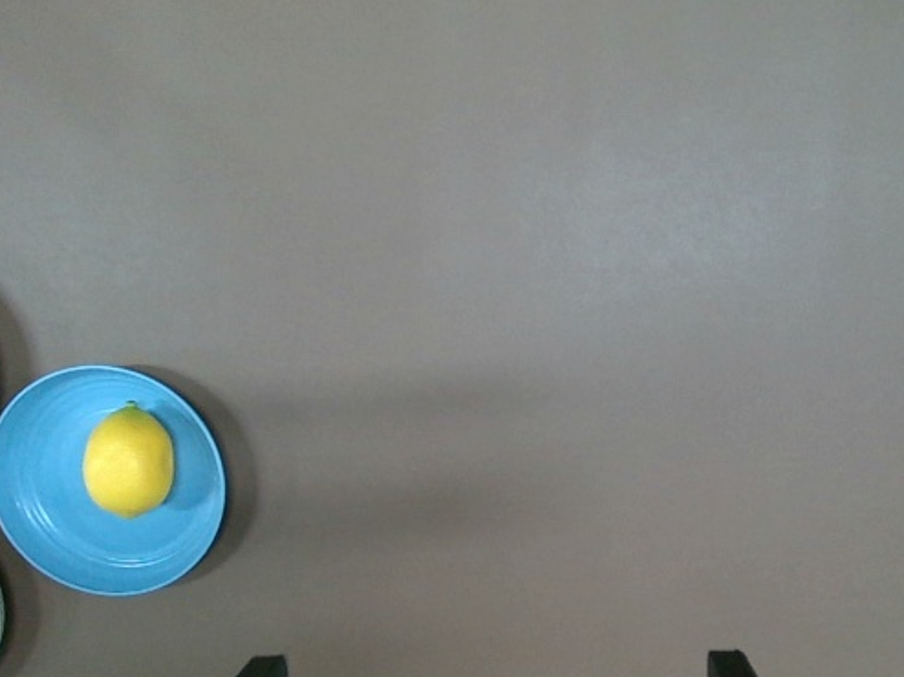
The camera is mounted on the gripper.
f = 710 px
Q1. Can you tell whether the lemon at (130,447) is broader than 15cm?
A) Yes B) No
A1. B) No

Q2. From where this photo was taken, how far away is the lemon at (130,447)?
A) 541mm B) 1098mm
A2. A) 541mm

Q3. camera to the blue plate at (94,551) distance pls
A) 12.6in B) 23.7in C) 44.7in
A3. B) 23.7in

